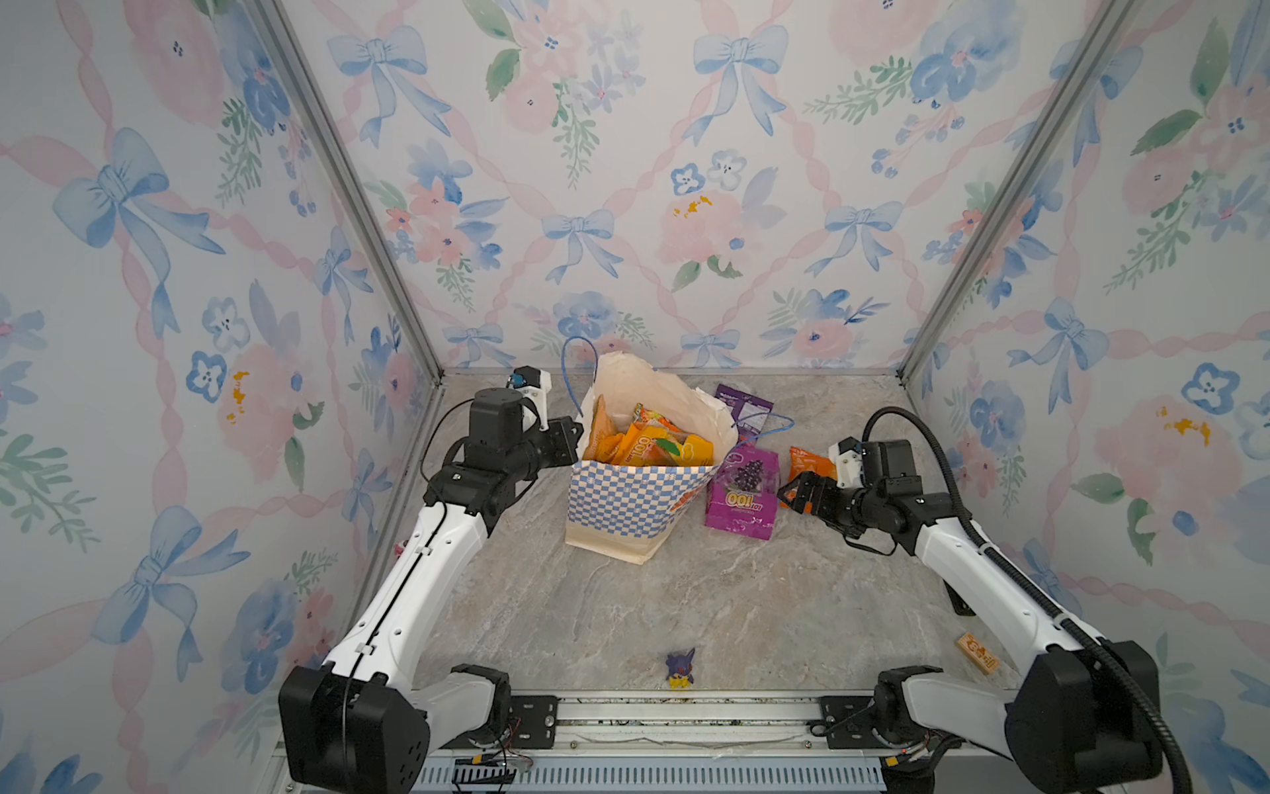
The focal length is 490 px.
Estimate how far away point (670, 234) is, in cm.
99.4
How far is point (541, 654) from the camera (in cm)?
82.2
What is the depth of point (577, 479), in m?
0.757
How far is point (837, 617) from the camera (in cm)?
86.0
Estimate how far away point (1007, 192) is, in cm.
89.4
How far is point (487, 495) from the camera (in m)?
0.535
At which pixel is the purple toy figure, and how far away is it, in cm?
(679, 667), 75.8 cm
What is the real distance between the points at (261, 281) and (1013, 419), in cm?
125.9
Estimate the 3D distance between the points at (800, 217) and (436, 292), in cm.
78.3
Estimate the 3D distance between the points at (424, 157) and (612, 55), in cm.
37.1
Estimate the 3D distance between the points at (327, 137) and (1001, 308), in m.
1.251
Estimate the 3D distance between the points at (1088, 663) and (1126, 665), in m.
0.031
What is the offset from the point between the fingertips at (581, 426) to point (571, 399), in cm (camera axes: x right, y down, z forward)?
-1.3, -4.3, -1.1
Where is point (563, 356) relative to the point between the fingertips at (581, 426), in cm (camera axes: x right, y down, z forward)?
-2.1, -10.5, -4.3
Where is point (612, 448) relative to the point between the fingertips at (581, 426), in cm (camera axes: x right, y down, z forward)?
4.1, 4.3, 15.4
